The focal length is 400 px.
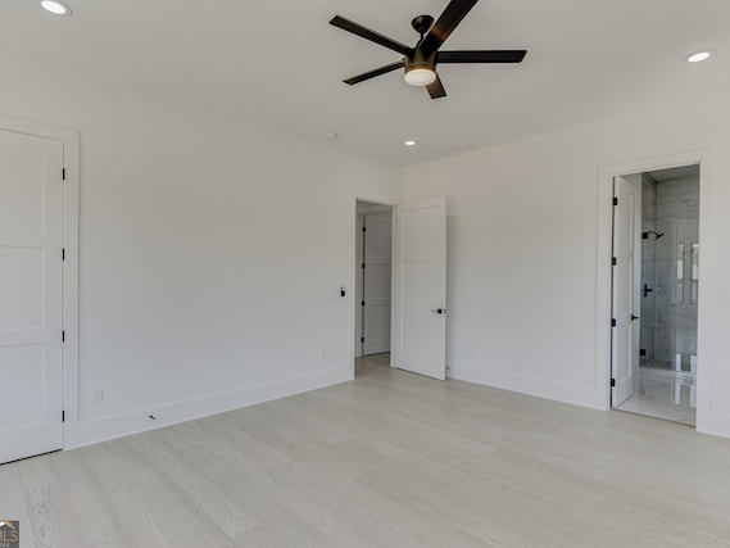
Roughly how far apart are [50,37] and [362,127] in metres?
2.63

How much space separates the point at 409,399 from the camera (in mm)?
4323

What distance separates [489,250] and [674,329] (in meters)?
3.67

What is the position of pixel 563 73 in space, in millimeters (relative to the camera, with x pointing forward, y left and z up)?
(3107, -1506, 1522)

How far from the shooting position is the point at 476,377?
5.04 metres

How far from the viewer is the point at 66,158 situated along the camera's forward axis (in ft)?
9.58

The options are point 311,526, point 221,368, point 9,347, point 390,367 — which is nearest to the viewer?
point 311,526

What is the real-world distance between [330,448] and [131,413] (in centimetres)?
170

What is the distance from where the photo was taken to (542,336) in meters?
4.54

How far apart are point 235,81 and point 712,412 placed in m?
4.84

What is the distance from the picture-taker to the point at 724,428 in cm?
347

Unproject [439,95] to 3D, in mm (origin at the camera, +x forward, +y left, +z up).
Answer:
(2629, -482, 1164)

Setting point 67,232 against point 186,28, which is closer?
point 186,28

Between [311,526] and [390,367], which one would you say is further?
[390,367]

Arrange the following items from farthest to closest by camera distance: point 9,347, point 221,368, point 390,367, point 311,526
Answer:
point 390,367 → point 221,368 → point 9,347 → point 311,526

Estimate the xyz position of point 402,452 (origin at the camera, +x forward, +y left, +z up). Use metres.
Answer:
(3.08, -0.28, -1.37)

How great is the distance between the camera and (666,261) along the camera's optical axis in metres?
6.41

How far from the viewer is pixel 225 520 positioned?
219 cm

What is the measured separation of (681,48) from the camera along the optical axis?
2773 millimetres

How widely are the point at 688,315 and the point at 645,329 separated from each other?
57 centimetres

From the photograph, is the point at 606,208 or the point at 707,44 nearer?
the point at 707,44

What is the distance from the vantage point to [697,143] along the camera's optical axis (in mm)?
3592

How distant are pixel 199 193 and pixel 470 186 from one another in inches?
128
